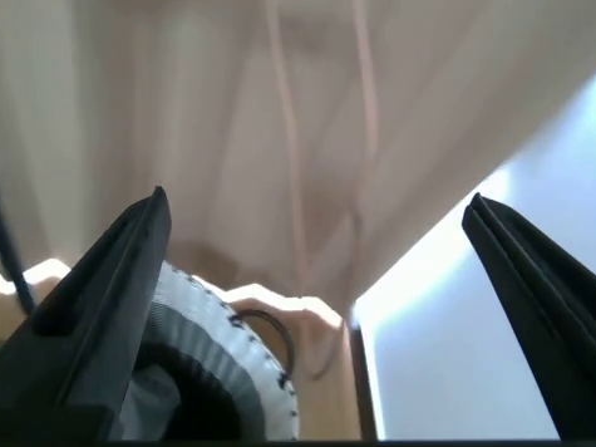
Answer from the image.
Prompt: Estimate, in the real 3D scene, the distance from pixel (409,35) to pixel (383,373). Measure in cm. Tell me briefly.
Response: About 81.5cm, straight-line.

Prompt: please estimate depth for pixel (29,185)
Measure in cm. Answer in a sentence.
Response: It's roughly 77.4cm from the lens.

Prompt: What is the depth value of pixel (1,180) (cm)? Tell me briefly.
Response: 76.4cm from the camera.

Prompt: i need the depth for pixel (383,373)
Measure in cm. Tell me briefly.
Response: 107.5cm.

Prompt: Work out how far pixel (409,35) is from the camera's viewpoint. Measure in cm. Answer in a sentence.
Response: It's roughly 65.1cm from the lens.

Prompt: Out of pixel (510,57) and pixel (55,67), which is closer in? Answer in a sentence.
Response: That would be pixel (55,67).

